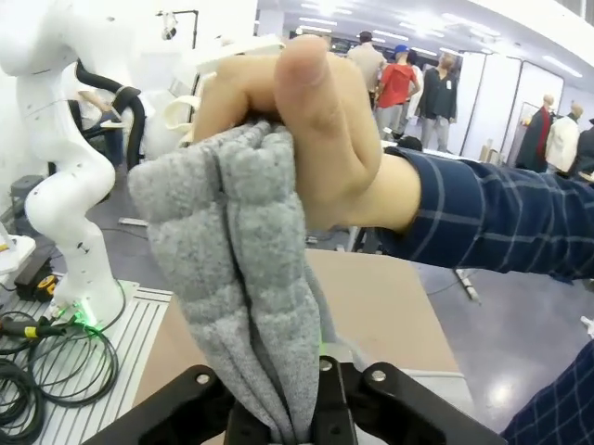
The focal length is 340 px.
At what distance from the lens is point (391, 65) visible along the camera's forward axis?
335.4 centimetres

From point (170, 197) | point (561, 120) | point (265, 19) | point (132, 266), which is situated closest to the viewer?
point (170, 197)

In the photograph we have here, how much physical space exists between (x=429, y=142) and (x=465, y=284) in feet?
8.50

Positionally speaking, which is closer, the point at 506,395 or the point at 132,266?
the point at 506,395

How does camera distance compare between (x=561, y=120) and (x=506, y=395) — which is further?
(x=561, y=120)

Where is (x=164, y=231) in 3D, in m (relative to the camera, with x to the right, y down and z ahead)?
(-0.030, 0.000, 0.073)

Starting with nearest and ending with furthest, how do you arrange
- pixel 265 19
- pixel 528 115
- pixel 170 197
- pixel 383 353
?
pixel 170 197, pixel 383 353, pixel 528 115, pixel 265 19

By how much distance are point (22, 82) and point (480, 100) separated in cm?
586.8

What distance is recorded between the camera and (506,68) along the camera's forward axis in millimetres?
4059

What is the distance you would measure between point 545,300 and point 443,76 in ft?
9.67

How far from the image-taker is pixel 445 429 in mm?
69

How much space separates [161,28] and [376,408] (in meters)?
2.75

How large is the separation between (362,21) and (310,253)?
5274 millimetres

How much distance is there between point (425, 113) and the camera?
394.8 cm

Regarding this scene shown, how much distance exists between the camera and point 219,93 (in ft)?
0.43

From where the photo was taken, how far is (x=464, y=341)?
178.2 cm

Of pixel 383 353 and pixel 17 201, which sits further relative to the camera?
pixel 17 201

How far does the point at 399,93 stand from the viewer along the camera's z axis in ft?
11.40

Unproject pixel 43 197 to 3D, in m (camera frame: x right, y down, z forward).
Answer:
(-0.466, -0.064, 0.496)

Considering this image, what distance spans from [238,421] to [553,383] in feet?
1.92

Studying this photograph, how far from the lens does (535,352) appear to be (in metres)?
1.70

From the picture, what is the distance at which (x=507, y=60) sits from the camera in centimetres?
402.9

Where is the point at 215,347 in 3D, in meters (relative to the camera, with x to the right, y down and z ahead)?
(-0.020, 0.028, 0.079)
